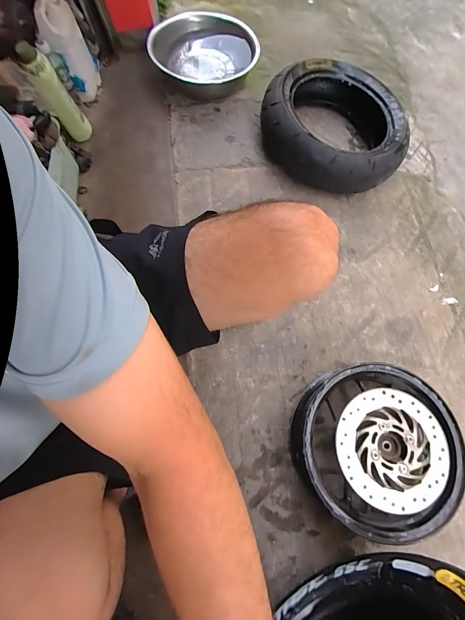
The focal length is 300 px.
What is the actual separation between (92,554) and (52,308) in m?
0.25

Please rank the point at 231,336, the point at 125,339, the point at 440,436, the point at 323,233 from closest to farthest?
the point at 125,339, the point at 323,233, the point at 440,436, the point at 231,336

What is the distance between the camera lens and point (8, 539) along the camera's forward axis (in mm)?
254

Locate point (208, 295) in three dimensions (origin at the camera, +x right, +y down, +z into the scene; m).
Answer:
(-0.029, -0.018, 0.360)

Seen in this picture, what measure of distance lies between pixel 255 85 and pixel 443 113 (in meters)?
0.79

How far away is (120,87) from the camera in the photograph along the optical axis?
105.1 cm

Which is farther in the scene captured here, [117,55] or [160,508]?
[117,55]

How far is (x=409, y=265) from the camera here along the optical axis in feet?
3.01

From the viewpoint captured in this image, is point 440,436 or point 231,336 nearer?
point 440,436

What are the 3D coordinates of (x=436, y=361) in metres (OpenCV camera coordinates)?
(0.558, 0.142, 0.809)

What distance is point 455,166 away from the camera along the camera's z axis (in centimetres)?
115.6

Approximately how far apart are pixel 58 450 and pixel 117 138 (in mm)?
967

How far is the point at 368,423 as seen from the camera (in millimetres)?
580

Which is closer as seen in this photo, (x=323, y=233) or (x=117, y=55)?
(x=323, y=233)

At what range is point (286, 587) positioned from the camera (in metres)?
0.59

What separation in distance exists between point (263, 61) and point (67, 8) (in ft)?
2.10

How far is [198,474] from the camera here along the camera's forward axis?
192 mm

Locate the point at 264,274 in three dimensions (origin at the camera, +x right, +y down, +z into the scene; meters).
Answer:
(0.035, -0.039, 0.322)

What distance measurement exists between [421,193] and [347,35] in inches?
32.01

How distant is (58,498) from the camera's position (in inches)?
11.82

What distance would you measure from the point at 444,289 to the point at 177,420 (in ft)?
3.27

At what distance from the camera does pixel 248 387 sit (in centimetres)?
72.1

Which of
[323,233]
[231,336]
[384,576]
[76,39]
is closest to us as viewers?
[323,233]
